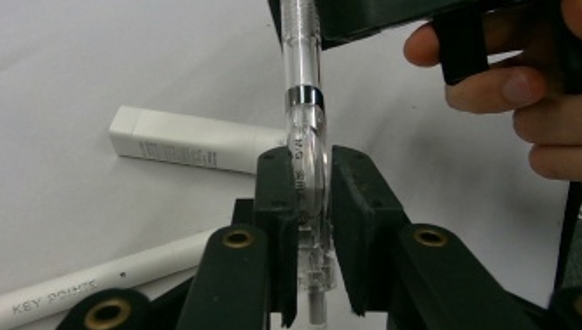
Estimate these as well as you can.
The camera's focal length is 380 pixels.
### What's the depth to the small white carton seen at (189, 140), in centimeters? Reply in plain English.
Seen from the camera, the small white carton seen at (189, 140) lies at a depth of 18.1cm.

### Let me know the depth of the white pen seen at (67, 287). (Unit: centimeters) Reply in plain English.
The camera sees the white pen seen at (67, 287) at a depth of 14.3cm.

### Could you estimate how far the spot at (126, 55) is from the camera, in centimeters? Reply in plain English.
The distance from the camera to the spot at (126, 55) is 23.8cm.

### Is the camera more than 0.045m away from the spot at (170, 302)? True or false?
True

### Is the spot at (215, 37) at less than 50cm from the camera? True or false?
True

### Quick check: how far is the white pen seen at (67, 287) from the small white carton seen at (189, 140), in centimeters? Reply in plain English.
As the crow flies, the white pen seen at (67, 287) to the small white carton seen at (189, 140) is 7.9cm.

